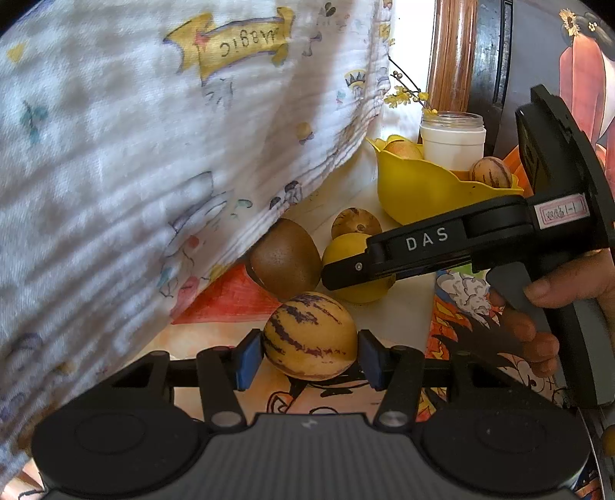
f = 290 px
Q1. Compute the depth of the cartoon cloth at column 161, row 130 in camera coordinates. I need it in inches. No need to be exact.
A1. ~3 in

Q2. The striped fruit at column 310, row 334 less wide than 4 in?
A2. yes

Q3. From the camera's point of view, is the yellow bowl or the brown kiwi at column 285, row 261 farther away?
A3. the yellow bowl

